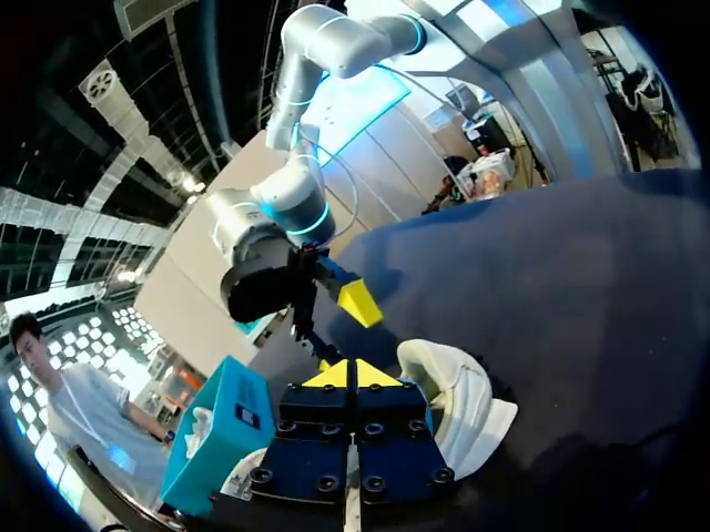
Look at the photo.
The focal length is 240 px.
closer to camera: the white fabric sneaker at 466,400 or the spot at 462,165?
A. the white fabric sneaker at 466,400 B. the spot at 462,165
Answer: A
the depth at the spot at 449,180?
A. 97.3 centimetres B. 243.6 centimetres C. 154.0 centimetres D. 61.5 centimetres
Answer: B
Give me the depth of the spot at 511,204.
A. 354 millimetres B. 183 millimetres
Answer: A
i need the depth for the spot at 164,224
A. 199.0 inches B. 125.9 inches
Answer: A
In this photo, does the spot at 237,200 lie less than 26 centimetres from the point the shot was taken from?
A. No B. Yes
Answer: A
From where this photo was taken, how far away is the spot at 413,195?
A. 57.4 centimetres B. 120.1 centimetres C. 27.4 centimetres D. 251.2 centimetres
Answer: D
